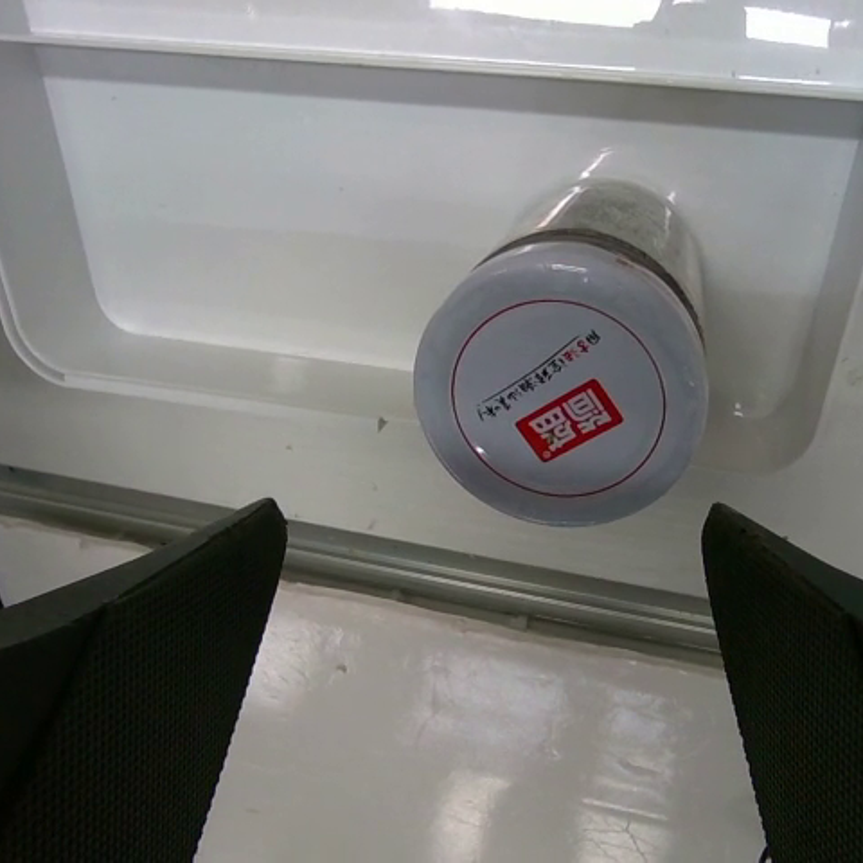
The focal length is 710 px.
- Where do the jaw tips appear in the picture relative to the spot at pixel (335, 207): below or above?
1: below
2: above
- 1: below
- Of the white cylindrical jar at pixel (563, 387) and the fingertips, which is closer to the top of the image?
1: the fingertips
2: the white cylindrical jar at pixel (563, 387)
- 2: the white cylindrical jar at pixel (563, 387)
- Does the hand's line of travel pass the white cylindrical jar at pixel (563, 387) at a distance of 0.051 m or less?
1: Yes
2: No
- 1: Yes
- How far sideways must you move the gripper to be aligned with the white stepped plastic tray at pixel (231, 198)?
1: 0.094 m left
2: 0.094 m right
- 1: 0.094 m left
